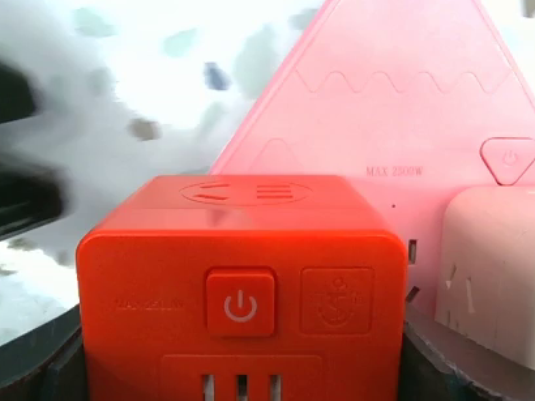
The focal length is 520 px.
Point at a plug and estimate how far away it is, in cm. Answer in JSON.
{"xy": [243, 297], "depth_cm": 8.9}
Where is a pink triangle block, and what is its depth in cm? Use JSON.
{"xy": [399, 94], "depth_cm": 13.8}
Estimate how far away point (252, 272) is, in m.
0.088
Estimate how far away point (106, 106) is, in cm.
18.5
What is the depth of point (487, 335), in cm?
11.7
